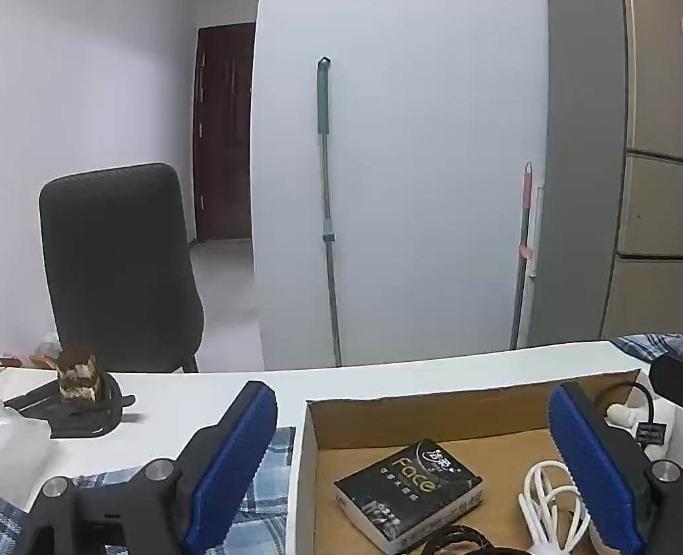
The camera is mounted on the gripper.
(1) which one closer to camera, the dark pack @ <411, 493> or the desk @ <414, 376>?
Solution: dark pack
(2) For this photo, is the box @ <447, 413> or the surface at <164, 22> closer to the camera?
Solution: box @ <447, 413>
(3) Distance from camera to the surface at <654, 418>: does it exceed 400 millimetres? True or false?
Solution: false
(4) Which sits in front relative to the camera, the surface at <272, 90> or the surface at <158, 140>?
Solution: surface at <272, 90>
